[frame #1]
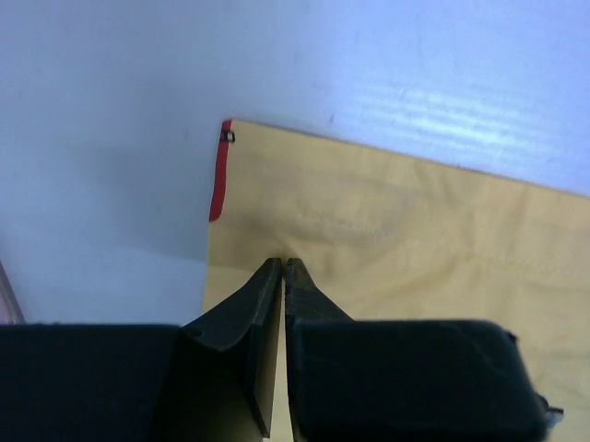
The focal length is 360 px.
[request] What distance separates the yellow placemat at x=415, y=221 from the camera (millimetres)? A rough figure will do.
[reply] About 138 mm
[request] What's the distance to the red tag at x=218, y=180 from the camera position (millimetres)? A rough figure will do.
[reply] About 136 mm
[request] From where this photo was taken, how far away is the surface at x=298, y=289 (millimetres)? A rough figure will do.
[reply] About 104 mm
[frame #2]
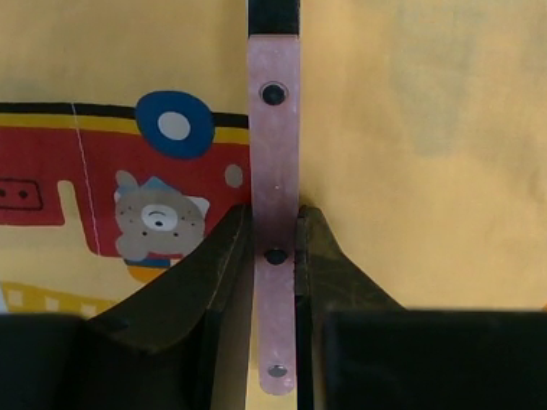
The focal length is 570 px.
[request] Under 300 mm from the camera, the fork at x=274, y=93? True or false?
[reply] True
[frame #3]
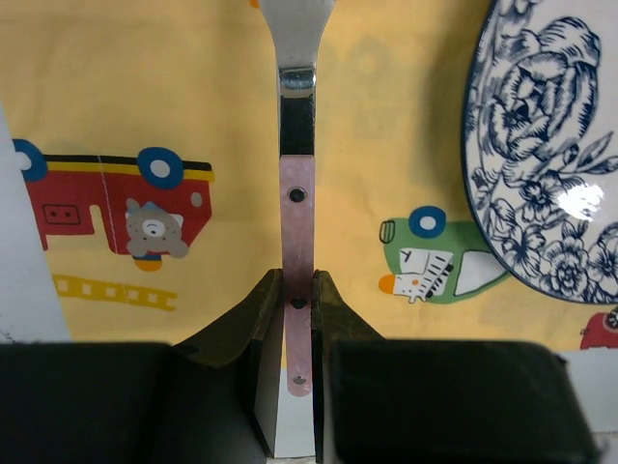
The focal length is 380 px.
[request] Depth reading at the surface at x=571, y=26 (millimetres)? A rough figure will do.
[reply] About 146 mm
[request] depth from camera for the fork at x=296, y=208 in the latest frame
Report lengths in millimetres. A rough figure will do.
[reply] About 125 mm
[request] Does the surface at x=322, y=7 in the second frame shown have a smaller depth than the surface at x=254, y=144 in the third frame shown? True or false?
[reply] True
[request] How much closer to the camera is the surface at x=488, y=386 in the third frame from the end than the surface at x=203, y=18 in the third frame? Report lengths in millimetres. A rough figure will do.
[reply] 106 mm
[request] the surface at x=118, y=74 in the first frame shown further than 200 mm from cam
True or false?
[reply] False
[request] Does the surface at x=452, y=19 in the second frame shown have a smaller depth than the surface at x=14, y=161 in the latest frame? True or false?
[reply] True
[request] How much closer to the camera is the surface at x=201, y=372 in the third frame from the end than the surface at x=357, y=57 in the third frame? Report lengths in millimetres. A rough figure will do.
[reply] 101 mm
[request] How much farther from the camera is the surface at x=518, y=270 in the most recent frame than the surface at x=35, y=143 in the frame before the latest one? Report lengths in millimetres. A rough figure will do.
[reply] 37 mm
